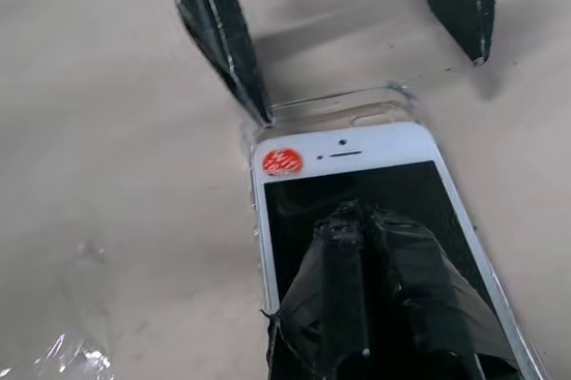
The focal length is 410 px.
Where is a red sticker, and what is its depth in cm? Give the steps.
Location: (281, 162)
Edges: (262, 164), (301, 159)
Span in the image = √((301 - 262)² + (164 - 159)²) = 39 px
Physical span ≈ 1.2 cm
Depth = focal length · physical span / span in the image = 410 · 1.2 / 39 = 12.6 cm
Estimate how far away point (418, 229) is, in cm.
7.8
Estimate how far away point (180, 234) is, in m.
0.125
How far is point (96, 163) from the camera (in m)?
0.138
